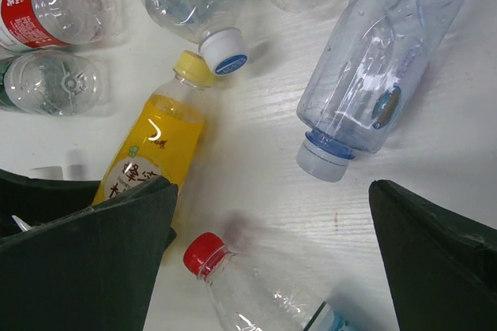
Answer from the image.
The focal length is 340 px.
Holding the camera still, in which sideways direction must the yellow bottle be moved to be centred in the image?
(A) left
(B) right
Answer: B
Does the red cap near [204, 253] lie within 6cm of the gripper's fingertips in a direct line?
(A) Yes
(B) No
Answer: B
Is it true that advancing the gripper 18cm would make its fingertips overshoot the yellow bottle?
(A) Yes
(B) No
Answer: A
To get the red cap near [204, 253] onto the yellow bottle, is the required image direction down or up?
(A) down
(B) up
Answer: B
